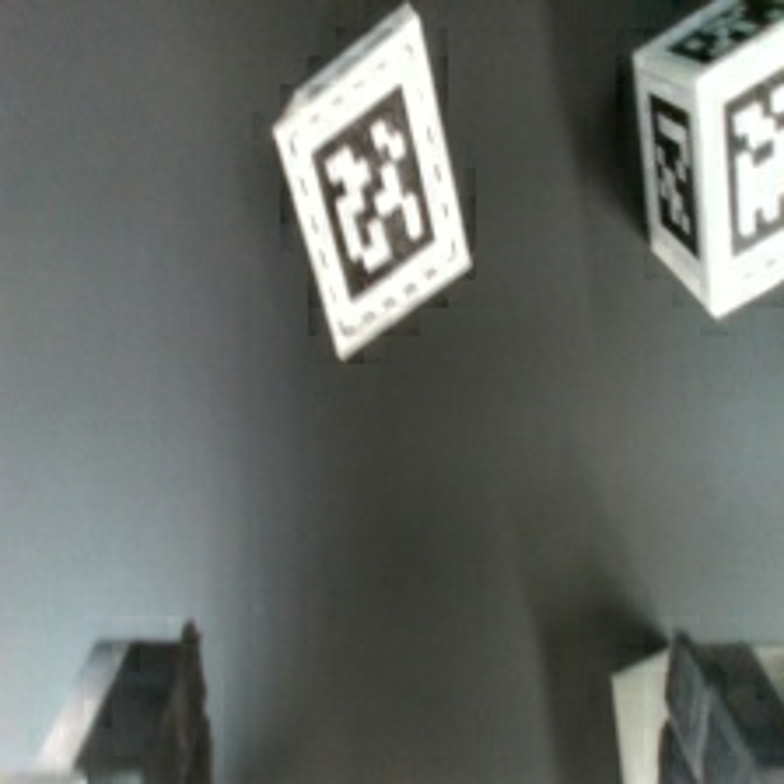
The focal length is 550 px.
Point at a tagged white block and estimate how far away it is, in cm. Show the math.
Pixel: (362, 148)
Opposite edges: (296, 202), (449, 164)
Apparent span = sqrt((449 - 296)**2 + (202 - 164)**2) = 158 px
Real span ~ 3.1 cm
Depth = focal length * real span / apparent span = 550 * 3.1 / 158 = 10.8 cm
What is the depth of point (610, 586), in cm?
17.3
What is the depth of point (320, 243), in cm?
11.4
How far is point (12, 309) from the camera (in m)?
0.145
